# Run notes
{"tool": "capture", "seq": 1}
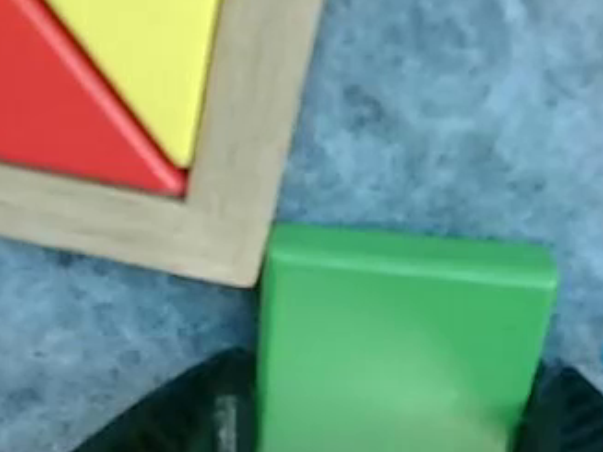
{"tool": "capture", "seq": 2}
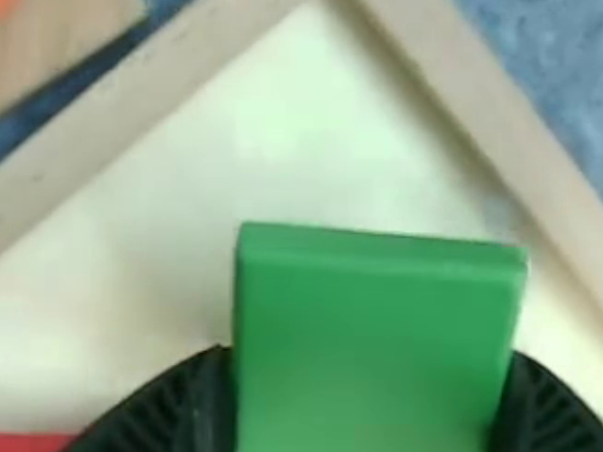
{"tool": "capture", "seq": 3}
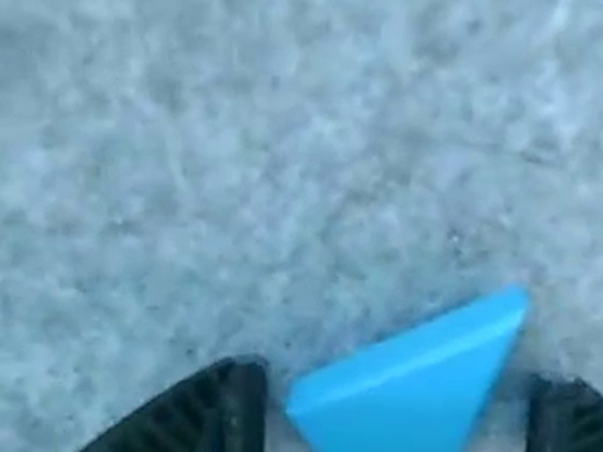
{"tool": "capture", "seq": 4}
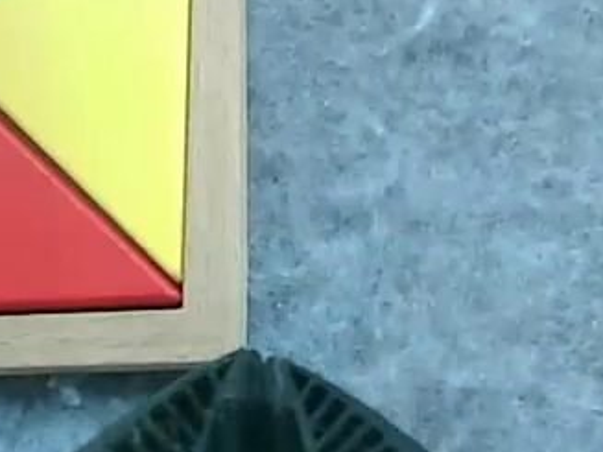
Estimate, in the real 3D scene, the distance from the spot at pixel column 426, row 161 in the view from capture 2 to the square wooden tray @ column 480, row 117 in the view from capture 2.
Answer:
Just about 1.1 cm.
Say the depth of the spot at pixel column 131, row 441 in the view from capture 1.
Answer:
Approximately 9.8 cm.
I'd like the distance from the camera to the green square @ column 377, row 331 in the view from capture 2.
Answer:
10.5 cm from the camera.
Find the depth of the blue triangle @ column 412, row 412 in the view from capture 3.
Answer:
Maybe 10.9 cm.
